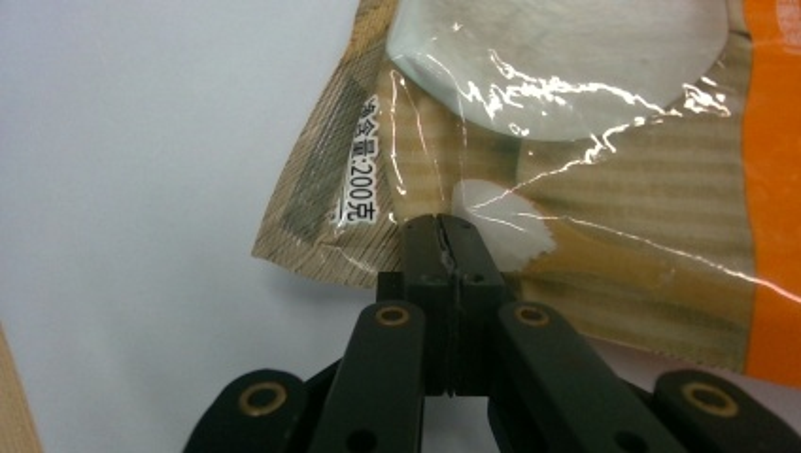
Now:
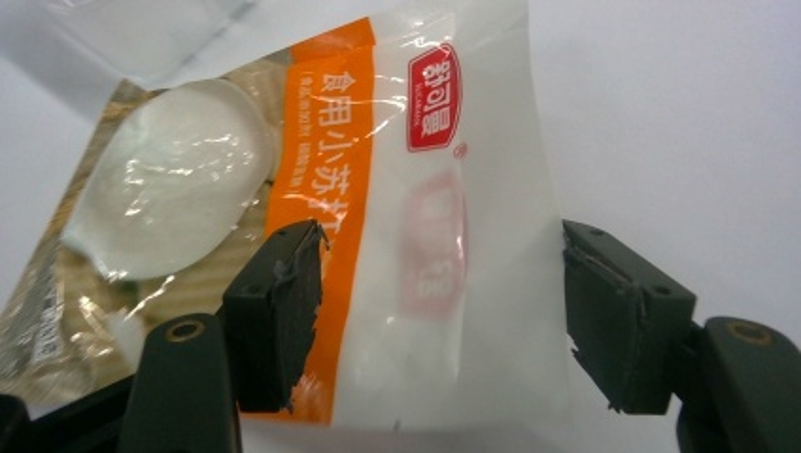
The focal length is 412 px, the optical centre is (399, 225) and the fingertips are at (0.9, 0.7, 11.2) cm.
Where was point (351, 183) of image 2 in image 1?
out of view
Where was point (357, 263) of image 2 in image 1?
out of view
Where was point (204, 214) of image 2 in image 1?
[639, 60]
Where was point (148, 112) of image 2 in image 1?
out of view
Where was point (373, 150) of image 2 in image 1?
out of view
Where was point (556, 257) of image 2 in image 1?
out of view
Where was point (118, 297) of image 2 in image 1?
[487, 158]
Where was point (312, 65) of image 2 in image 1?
out of view
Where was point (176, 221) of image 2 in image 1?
[592, 64]
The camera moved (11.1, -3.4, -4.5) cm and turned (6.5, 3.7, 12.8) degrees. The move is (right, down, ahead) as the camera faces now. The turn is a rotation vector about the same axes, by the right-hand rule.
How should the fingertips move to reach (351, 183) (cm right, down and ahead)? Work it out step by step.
Same point in image 1: out of view, so can't triangulate
Depth ≈ 14.3 cm
Right of the camera = (x − centre x) × depth ÷ focal length = (351 − 399) × 14.3 ÷ 412 = -1.7 cm
Down from the camera = (y − centre y) × depth ÷ focal length = (183 − 225) × 14.3 ÷ 412 = -1.5 cm
From the fingertips = (right, down, depth) − fingertips = (-1.7, -1.5, 14.3) − (0.9, 0.7, 11.2) = (-2.6, -2.2, 3.1) cm
Between the fingers? no
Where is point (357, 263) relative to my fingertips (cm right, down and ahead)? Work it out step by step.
Same point in image 1: out of view, so can't triangulate
Depth ≈ 12.4 cm
Right of the camera = (x − centre x) × depth ÷ focal length = (357 − 399) × 12.4 ÷ 412 = -1.3 cm
Down from the camera = (y − centre y) × depth ÷ focal length = (263 − 225) × 12.4 ÷ 412 = 1.1 cm
From the fingertips = (right, down, depth) − fingertips = (-1.3, 1.1, 12.4) − (0.9, 0.7, 11.2) = (-2.2, 0.4, 1.2) cm
Between the fingers? maybe
